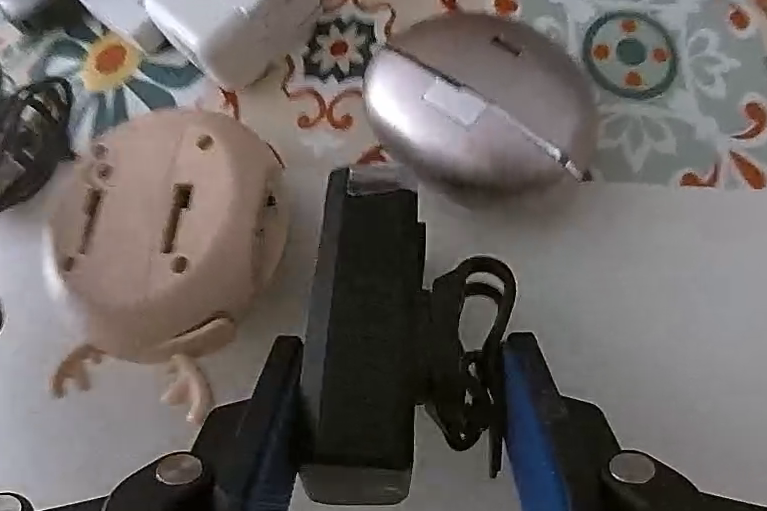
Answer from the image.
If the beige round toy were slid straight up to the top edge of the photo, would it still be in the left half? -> yes
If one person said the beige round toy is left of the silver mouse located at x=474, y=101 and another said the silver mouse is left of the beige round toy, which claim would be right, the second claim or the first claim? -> the first claim
